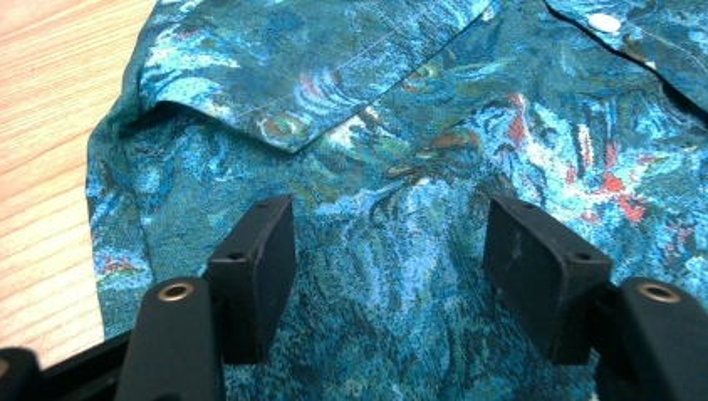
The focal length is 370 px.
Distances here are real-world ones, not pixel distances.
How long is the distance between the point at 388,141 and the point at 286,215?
0.161ft

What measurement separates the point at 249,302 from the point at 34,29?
188mm

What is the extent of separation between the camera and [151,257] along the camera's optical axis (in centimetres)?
9.7

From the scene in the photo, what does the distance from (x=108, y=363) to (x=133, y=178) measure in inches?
2.63

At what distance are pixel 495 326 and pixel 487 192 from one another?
1.52 inches

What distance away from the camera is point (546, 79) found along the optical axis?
13.8cm

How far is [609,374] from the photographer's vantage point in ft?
0.207

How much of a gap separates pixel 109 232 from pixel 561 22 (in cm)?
19.7

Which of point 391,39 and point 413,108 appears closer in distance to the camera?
point 413,108

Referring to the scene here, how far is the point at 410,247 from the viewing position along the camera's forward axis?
97 millimetres

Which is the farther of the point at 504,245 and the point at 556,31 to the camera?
the point at 556,31

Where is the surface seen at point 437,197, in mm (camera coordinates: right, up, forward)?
(24, 1, 104)

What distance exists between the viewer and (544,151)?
0.116m

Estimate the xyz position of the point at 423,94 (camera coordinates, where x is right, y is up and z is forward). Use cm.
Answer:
(2.6, 4.0, 13.7)

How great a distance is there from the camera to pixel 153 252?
0.097m

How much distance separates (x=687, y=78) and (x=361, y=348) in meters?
0.158

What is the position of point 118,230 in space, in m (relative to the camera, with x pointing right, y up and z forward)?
(-0.064, -0.008, 0.099)

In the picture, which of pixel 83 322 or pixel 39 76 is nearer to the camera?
pixel 83 322

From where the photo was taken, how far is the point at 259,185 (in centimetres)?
11.0

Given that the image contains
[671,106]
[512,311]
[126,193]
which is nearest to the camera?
[512,311]

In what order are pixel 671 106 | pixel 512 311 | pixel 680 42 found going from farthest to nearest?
1. pixel 680 42
2. pixel 671 106
3. pixel 512 311

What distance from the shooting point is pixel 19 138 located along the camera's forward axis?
0.440ft

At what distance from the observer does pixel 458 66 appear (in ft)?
0.486
